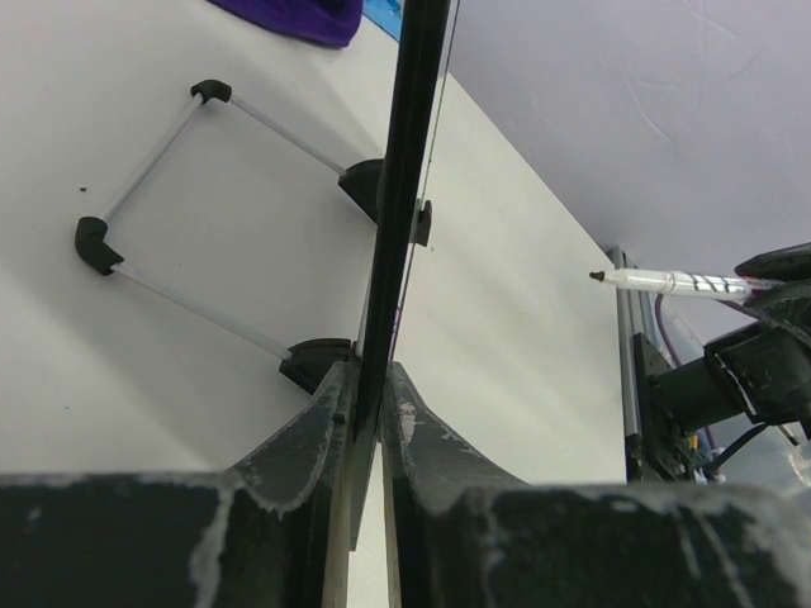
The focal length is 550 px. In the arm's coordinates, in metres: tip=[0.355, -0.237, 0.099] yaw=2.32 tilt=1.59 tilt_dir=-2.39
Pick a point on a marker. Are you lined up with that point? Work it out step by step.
Marker: pixel (670, 283)
Spot straight below the gripper: (216, 484)
Offset right in the image ≈ 0.111 m
Offset up in the image ≈ 0.061 m
Image right, in the arm's axes = (cos(yaw), sin(yaw)) = (cos(2.32), sin(2.32)) = (-0.681, 0.732)
Image up, in the arm's axes = (-sin(yaw), cos(yaw)) = (-0.732, -0.681)
Move = offset right · image right + offset up · image up = 0.111 · (-0.681, 0.732) + 0.061 · (-0.732, -0.681) = (-0.120, 0.040) m
Goal = tip + move = (0.355, -0.237) + (-0.120, 0.040) = (0.235, -0.197) m
Distance to move = √((-0.120)² + 0.040²) = 0.126 m
Lined up (within 0.02 m)? 0.126 ≥ 0.02, so no
